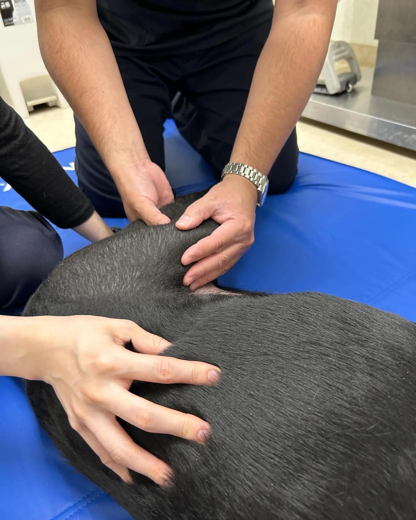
Q1. Judging from the image, how far is the spot at pixel (x=329, y=307) from the silver wristwatch located at (x=251, y=176)?
A1. 11.6 inches.

Q2. Is it the case that the silver wristwatch is closer to the camera than the spot at pixel (x=329, y=307)? True or false?
A2. False.

Q3. distance camera the spot at pixel (x=76, y=347)
A3. 20.9 inches.

